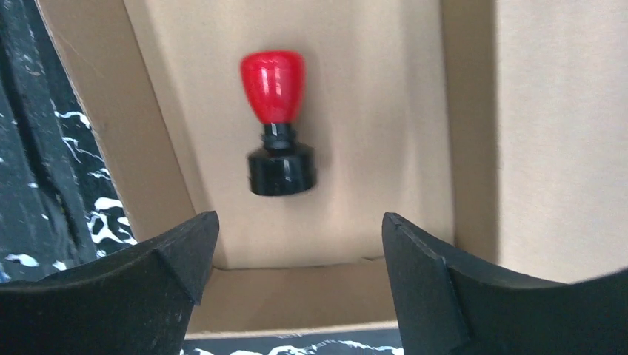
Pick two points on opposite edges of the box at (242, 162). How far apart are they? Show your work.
Physical span ~ 19.1 cm
Endpoints: (110, 169), (448, 153)
Span in the image = sqrt((448 - 110)**2 + (169 - 153)**2) = 338 px
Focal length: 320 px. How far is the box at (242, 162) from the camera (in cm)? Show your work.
Distance = focal length * physical span / span in the image = 320 * 19.1 / 338 = 18.1 cm
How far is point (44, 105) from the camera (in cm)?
22.2
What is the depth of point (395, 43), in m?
0.18
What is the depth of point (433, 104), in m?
0.19
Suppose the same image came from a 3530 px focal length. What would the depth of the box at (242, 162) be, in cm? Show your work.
Distance = focal length * physical span / span in the image = 3530 * 19.1 / 338 = 199.5 cm
